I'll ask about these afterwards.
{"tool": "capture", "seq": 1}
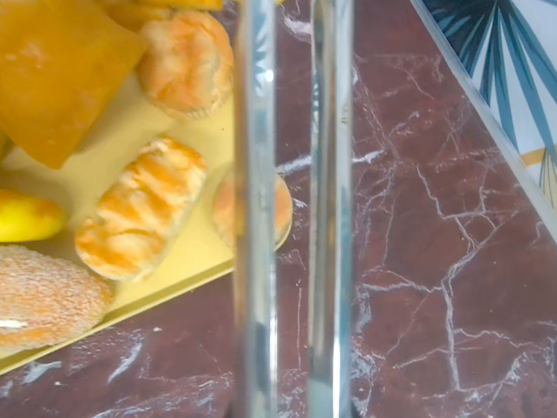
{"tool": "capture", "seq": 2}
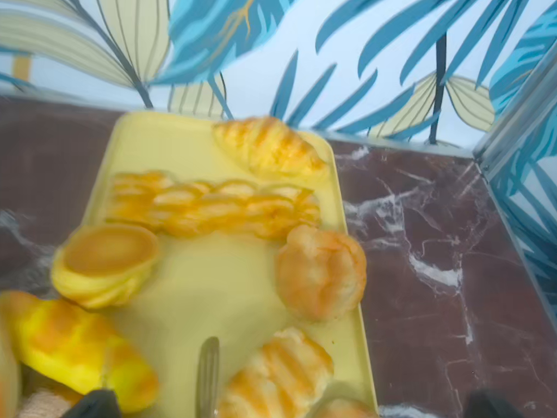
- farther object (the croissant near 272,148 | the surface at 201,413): the croissant near 272,148
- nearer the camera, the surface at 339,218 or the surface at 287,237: the surface at 287,237
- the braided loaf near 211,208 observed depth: 375 mm
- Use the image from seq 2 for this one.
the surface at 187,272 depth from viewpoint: 361 mm
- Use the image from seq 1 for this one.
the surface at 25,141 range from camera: 244 mm
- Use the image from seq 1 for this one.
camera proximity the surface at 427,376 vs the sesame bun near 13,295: the sesame bun near 13,295
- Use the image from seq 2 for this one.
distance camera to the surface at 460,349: 372 mm
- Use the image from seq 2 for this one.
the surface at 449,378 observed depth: 352 mm
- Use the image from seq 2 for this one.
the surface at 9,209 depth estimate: 369 mm
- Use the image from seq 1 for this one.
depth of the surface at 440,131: 380 mm
